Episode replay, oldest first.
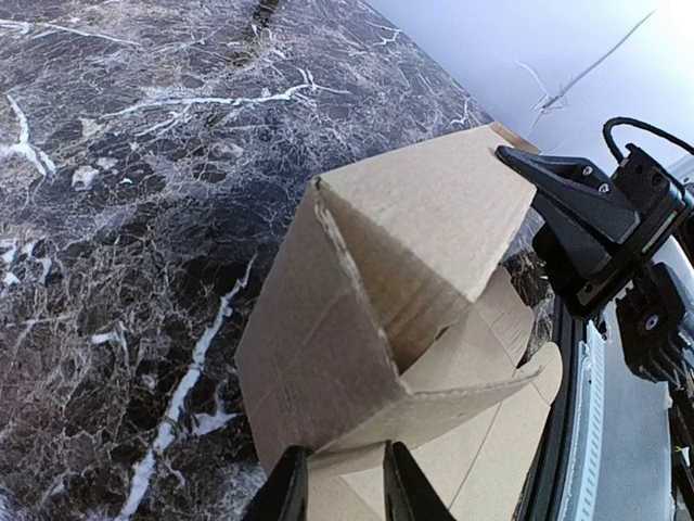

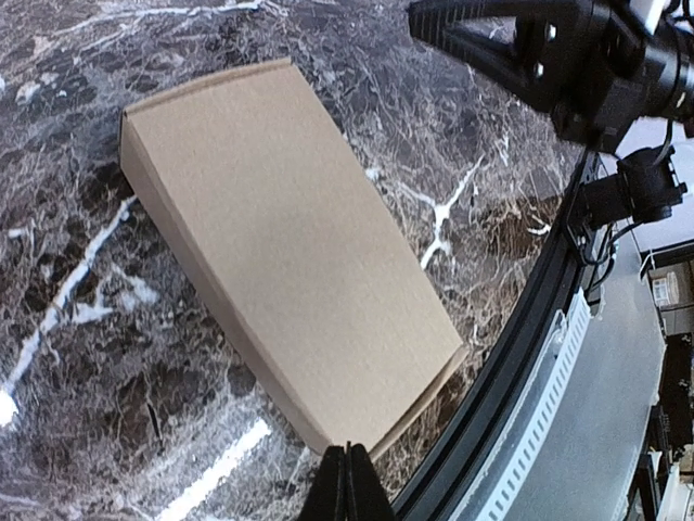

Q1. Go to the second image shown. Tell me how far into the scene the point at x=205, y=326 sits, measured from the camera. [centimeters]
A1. 17.4 centimetres

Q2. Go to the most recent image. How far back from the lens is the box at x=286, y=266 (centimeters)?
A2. 14.6 centimetres

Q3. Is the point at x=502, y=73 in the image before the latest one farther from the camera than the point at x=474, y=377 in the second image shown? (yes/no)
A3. Yes

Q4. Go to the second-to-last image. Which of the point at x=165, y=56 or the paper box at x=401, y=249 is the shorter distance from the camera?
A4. The paper box at x=401, y=249

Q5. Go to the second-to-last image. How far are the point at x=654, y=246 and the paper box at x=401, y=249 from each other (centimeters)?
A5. 17.1 centimetres

